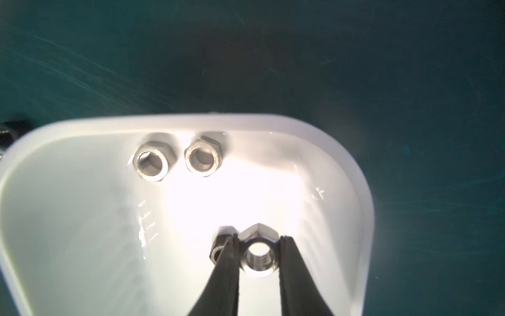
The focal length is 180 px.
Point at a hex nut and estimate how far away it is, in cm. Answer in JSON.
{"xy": [202, 154], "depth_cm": 12.5}
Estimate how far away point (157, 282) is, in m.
0.156
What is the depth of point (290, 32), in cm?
11.7
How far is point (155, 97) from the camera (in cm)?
12.4
